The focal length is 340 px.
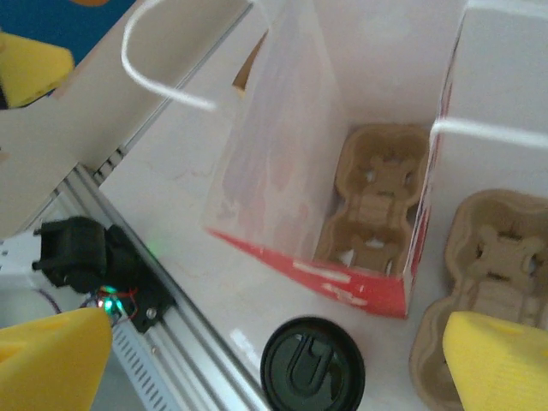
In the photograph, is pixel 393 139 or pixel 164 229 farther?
pixel 164 229

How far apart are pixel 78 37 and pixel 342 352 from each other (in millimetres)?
653

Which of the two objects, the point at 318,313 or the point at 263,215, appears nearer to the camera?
the point at 263,215

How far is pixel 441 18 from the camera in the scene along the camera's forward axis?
0.829 feet

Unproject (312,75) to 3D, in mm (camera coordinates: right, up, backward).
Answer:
(35, 116, -299)

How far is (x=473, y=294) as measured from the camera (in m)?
0.298

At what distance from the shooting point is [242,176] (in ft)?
0.735

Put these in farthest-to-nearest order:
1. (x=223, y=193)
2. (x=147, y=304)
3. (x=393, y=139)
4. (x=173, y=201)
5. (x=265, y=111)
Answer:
1. (x=173, y=201)
2. (x=147, y=304)
3. (x=393, y=139)
4. (x=265, y=111)
5. (x=223, y=193)

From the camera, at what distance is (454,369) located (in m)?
0.089

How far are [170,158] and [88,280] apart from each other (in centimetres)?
25.9

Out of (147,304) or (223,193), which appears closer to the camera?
(223,193)

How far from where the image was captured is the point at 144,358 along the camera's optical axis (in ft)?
1.545

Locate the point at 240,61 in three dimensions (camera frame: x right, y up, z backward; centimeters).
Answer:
(-6.1, 27.3, -63.4)

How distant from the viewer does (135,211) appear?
587 millimetres

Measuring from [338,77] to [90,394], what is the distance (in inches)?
13.25

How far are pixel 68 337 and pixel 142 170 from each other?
588 mm

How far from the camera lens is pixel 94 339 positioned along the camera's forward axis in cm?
8.7

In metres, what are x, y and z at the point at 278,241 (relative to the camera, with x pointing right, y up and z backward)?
(0.005, -0.031, -0.291)

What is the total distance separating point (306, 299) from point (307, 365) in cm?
14.7

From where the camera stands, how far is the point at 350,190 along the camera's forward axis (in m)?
0.402

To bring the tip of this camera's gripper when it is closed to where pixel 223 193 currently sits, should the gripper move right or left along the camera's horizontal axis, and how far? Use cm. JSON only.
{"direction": "left", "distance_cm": 3.1}

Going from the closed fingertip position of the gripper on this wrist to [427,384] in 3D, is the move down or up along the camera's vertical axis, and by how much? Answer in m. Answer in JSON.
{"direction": "down", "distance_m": 0.122}

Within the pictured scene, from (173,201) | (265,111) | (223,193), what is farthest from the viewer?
(173,201)

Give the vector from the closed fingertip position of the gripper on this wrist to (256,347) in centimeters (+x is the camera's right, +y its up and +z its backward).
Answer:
(-2.1, -14.2, -32.3)

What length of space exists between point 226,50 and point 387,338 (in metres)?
0.582

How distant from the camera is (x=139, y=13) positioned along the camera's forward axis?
0.610 meters

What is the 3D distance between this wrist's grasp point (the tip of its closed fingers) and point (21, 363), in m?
0.058
